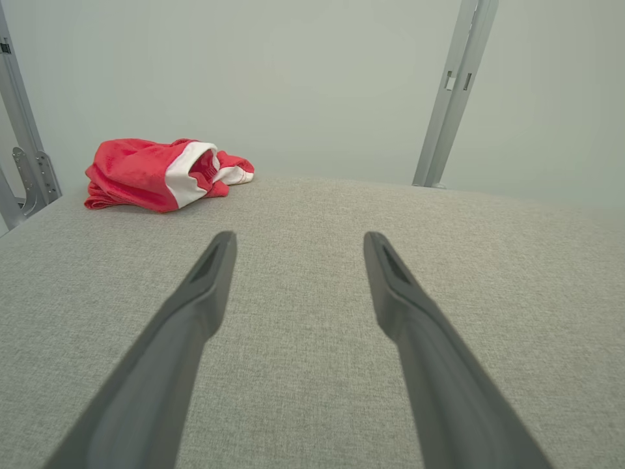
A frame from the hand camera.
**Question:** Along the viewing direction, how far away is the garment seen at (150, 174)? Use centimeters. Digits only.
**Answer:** 30.8

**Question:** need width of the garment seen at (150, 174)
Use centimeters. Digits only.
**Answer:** 7.2

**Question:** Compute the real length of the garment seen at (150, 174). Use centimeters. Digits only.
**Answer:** 18.6

